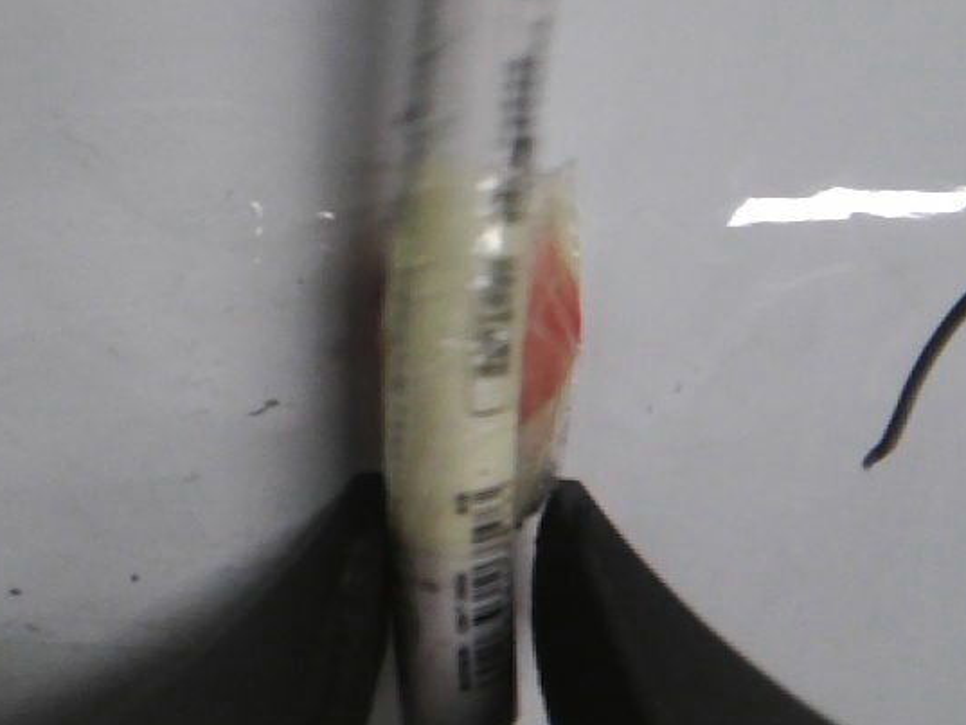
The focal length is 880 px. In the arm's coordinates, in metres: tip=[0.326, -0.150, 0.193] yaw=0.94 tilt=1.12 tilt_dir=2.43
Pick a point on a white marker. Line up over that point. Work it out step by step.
White marker: at (474, 438)
Going straight down, the gripper lands at: (461, 544)
Error right in the image ≈ -0.004 m
Error up in the image ≈ -0.004 m
Image right, in the arm's axes = (cos(yaw), sin(yaw)) = (cos(0.94), sin(0.94)) = (0.590, 0.808)
Image up, in the arm's axes = (-sin(yaw), cos(yaw)) = (-0.808, 0.590)
Move = error right · image right + error up · image up = -0.004 · (0.590, 0.808) + (-0.004) · (-0.808, 0.590) = (0.001, -0.006) m
Goal = tip + move = (0.326, -0.150) + (0.001, -0.006) = (0.327, -0.156) m
Distance to move = √(0.001² + (-0.006)²) = 0.006 m
Lined up before moving (within 0.02 m)? 0.006 < 0.02, so yes
